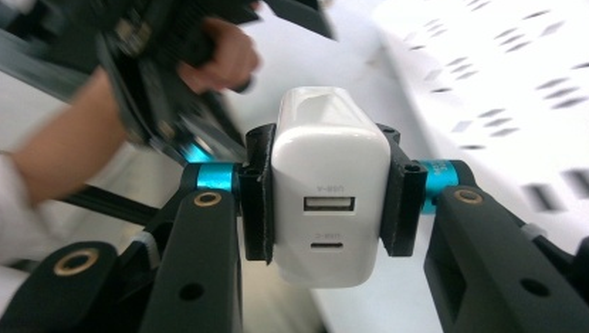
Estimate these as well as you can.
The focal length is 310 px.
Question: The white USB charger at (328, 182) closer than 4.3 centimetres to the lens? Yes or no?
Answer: No

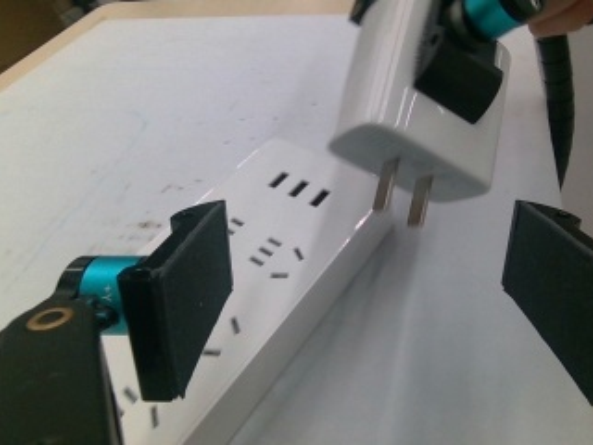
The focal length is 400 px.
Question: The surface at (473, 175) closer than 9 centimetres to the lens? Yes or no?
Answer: No

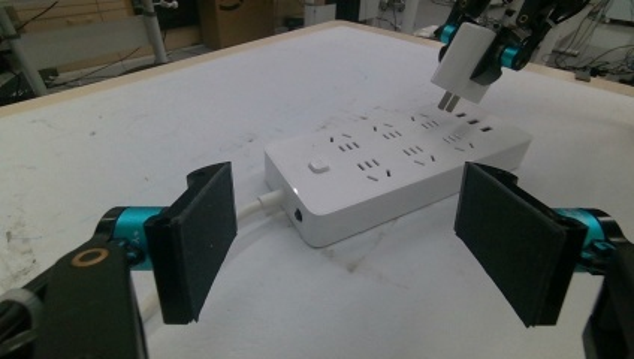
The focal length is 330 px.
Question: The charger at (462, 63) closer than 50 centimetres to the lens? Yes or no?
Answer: Yes

